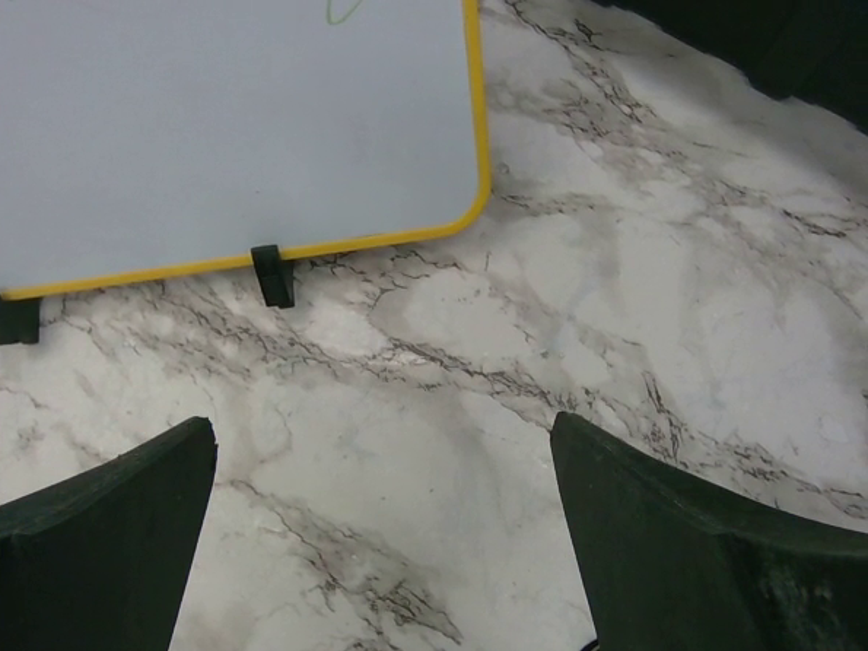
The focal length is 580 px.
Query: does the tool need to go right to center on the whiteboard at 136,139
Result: nope
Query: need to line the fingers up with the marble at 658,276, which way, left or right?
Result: right
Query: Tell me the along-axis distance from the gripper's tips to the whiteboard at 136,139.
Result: ~15.6 centimeters
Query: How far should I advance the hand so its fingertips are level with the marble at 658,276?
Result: ~13.0 centimeters
